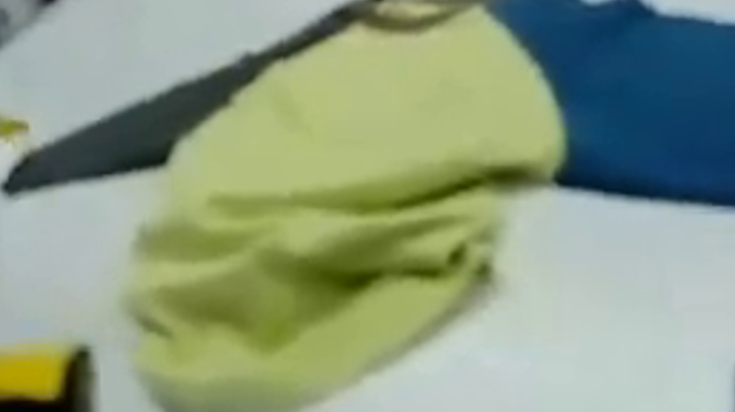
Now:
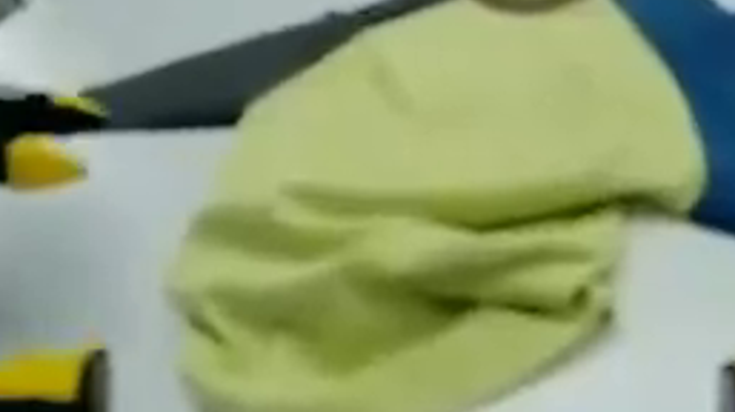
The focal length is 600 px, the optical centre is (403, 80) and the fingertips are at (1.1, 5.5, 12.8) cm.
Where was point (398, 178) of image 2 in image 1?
[303, 181]
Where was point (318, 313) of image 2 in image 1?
[245, 302]
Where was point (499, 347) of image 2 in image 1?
[396, 309]
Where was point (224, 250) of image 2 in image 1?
[164, 260]
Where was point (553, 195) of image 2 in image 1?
[434, 179]
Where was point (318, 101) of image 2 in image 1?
[233, 130]
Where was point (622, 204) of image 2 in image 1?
[494, 179]
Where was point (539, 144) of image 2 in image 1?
[420, 139]
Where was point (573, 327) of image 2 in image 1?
[455, 283]
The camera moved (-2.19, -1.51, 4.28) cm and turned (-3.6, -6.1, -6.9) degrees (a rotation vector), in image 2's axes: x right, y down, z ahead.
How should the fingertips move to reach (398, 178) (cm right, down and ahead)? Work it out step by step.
In image 1: (303, 181)
Lens distortion: small
Corrected for the turn = (303, 181) rotated by (3.6, 6.1, 6.9) degrees = (359, 133)
Disparity in y = 133 - 178 = -45 px
Pixels from centre = 133 - 80 = 53 px
Depth = (focal length * move down - pixels from centre * move ahead) / disparity = (600 * (-1.51) - 53 * 4.28) / (-45) = (-906 - 226.84) / (-45) = -1132.84 / (-45) = 25.2 cm
Right of the camera = (x - centre x) * depth / focal length = (398 - 403) * 25.2 / 600 = -0.2 cm
Down from the camera = (y - centre y) * depth / focal length = (178 - 80) * 25.2 / 600 = 4.1 cm
Offset = (right, down, depth) - fingertips = (-0.2, 4.1, 25.2) - (1.1, 5.5, 12.8) = (-1.3, -1.4, 12.4) cm
Would the fingertips close on that exact spot? no
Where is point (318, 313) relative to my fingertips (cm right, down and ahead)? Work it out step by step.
In image 1: (245, 302)
Lens distortion: large, but it has little effect on this depth
Corrected for the turn = (245, 302) rotated by (3.6, 6.1, 6.9) degrees = (292, 240)
Disparity in y = 240 - 313 = -73 px
Pixels from centre = 240 - 80 = 160 px
Depth = (focal length * move down - pixels from centre * move ahead) / disparity = (600 * (-1.51) - 160 * 4.28) / (-73) = (-906 - 684.8) / (-73) = -1590.8 / (-73) = 21.8 cm
Right of the camera: about -3.3 cm
Down from the camera: about 9.0 cm
Offset = (right, down, depth) - fingertips = (-3.3, 9.0, 21.8) - (1.1, 5.5, 12.8) = (-4.4, 3.5, 9.0) cm
Would the fingertips close on that exact spot? no
